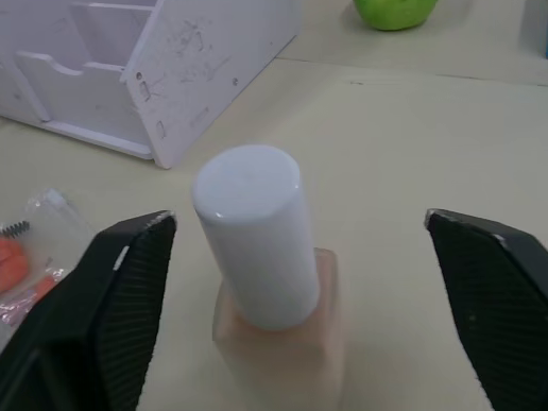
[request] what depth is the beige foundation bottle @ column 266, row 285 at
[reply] Approximately 9.8 cm
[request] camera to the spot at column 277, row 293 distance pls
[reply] Approximately 10.1 cm
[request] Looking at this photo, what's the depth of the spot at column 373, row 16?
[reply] Approximately 32.1 cm
